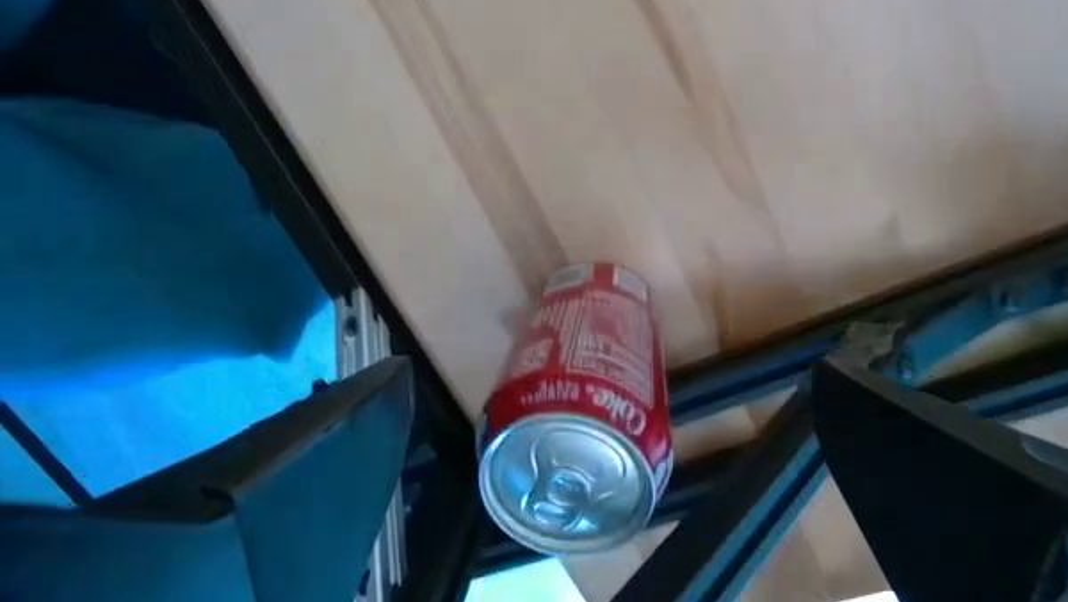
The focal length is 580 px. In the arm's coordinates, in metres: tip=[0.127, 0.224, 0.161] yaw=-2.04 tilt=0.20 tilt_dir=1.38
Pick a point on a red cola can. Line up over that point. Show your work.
Red cola can: at (575, 435)
Spot straight below the gripper: (664, 184)
Error right in the picture ≈ -0.019 m
Error up in the picture ≈ -0.056 m
Picture right, in the arm's axes = (cos(yaw), sin(yaw)) = (cos(-2.04), sin(-2.04)) = (-0.452, -0.892)
Picture up, in the arm's axes = (-sin(yaw), cos(yaw)) = (0.892, -0.452)
Move = error right × picture right + error up × picture up = -0.019 × (-0.452, -0.892) + (-0.056) × (0.892, -0.452) = (-0.041, 0.042) m
Goal = tip + move = (0.127, 0.224) + (-0.041, 0.042) = (0.086, 0.266) m
Length of the move = √((-0.041)² + 0.042²) = 0.059 m
Lined up before moving (within 0.02 m)? 0.059 ≥ 0.02, so no
